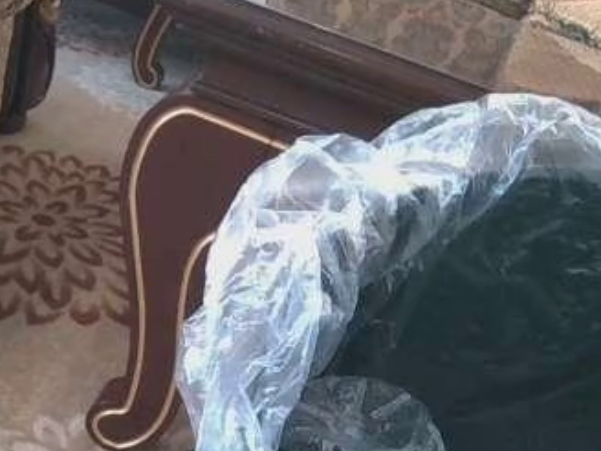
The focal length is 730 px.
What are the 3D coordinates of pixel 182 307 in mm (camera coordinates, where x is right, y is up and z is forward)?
(-119, -82, 709)

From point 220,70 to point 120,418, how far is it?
40.6 centimetres

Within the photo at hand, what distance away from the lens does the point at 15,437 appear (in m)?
0.75

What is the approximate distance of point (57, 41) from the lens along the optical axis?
2093mm

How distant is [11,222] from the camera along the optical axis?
113.8 centimetres

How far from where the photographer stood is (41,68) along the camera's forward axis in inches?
55.29

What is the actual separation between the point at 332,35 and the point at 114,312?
0.60 meters

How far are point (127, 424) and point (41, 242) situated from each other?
453 mm

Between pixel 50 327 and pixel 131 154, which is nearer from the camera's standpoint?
pixel 131 154

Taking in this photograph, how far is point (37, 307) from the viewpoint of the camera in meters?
0.97

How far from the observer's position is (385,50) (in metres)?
0.59

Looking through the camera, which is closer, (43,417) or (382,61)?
(382,61)

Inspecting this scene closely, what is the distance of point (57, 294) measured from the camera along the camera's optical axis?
1014mm

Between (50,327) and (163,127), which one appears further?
(50,327)

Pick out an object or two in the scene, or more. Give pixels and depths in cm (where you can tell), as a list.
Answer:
- carved table leg (152,307): 71.9 cm
- crinkled clear bag (336,250)

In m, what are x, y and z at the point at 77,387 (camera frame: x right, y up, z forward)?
(-0.277, -0.202, 0.859)

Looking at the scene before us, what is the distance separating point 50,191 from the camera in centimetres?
127.9
